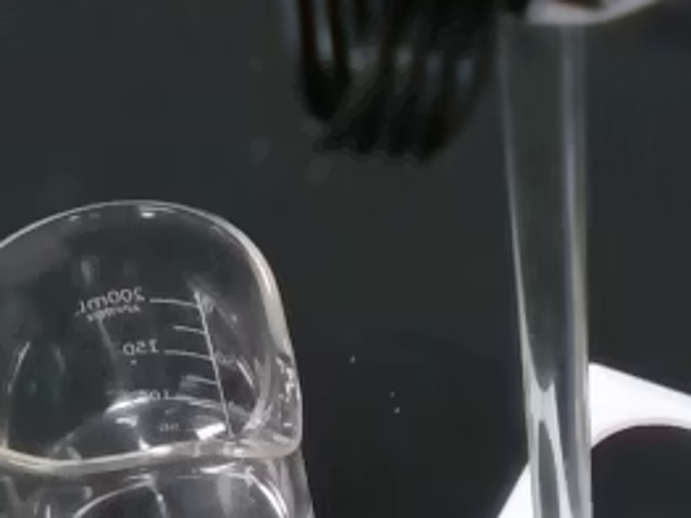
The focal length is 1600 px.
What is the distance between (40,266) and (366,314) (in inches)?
4.87

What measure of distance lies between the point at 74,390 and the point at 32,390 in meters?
0.015

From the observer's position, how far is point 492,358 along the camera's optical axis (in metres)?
0.412

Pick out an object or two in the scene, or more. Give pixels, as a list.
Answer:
- rod (550, 316)

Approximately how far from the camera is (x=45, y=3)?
533 mm

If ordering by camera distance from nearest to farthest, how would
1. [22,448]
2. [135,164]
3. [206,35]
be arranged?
[22,448] → [135,164] → [206,35]

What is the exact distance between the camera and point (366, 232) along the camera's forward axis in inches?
17.58

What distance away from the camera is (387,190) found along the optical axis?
0.457 metres

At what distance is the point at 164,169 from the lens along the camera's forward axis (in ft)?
1.546

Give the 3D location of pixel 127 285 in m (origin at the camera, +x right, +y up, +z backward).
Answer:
(-0.046, -0.006, -0.336)

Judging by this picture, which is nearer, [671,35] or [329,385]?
[329,385]

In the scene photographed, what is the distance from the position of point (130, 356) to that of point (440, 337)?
3.85 inches

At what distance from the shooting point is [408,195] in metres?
0.455

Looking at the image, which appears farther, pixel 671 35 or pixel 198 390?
pixel 671 35

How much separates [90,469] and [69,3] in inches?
11.34

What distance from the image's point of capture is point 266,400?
295 mm

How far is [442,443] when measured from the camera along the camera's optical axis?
0.396m

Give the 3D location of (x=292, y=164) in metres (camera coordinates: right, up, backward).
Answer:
(-0.015, 0.028, -0.468)
